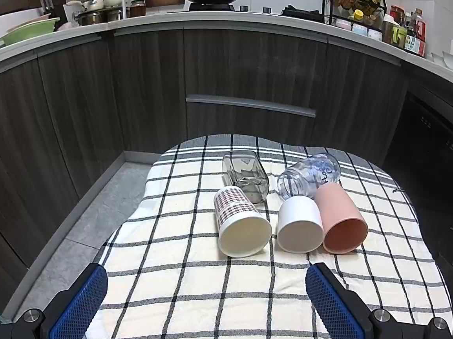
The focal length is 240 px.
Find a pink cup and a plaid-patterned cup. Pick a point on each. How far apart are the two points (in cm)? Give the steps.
Pink cup: at (345, 228), depth ≈ 33.0 cm
Plaid-patterned cup: at (245, 230), depth ≈ 30.4 cm
Difference in the image plane ≈ 16.7 cm
Depth difference = 33.0 - 30.4 = 2.6 cm
Total distance = √(difference in the image plane² + depth difference²) = √(16.7² + 2.6²) = 16.9 cm
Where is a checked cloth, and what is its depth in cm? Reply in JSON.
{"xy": [208, 338], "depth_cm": 24.2}
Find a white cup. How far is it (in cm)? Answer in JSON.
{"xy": [299, 225], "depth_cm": 30.2}
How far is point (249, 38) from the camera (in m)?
0.809
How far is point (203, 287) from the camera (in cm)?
29.5
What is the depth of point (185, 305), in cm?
27.5
